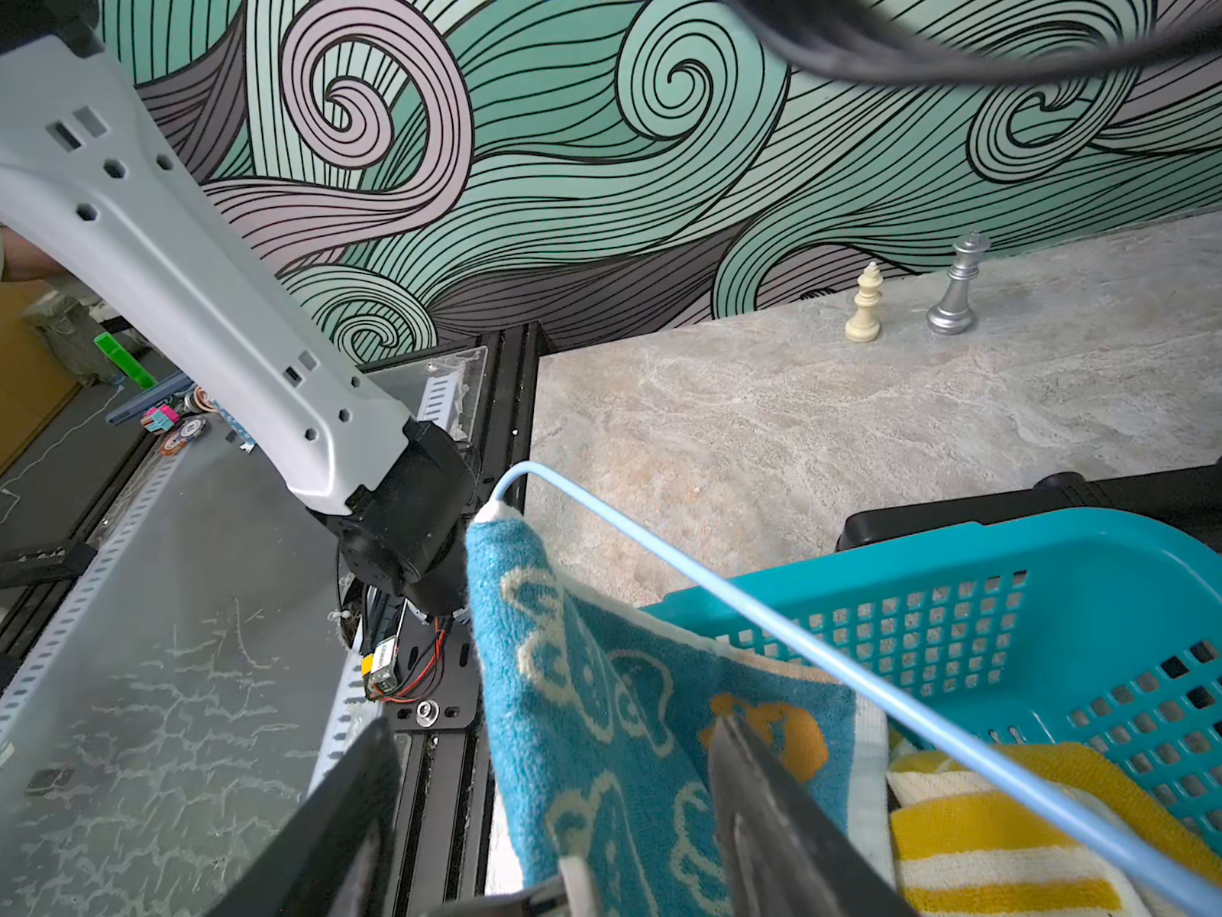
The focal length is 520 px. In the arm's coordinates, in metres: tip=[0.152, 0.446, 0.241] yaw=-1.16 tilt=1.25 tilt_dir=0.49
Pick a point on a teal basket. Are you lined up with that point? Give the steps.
Teal basket: at (987, 572)
Going straight down, the gripper lands at: (659, 906)
Error right in the image ≈ 0.163 m
Error up in the image ≈ 0.092 m
Image right, in the arm's axes = (cos(yaw), sin(yaw)) = (cos(-1.16), sin(-1.16)) = (0.399, -0.917)
Image up, in the arm's axes = (-sin(yaw), cos(yaw)) = (0.917, 0.399)
Move = error right × image right + error up × image up = 0.163 × (0.399, -0.917) + 0.092 × (0.917, 0.399) = (0.149, -0.113) m
New position = tip + move = (0.152, 0.446) + (0.149, -0.113) = (0.301, 0.333) m
Length of the move = √(0.149² + (-0.113)²) = 0.187 m
Lined up (within 0.02 m)? 0.187 ≥ 0.02, so no
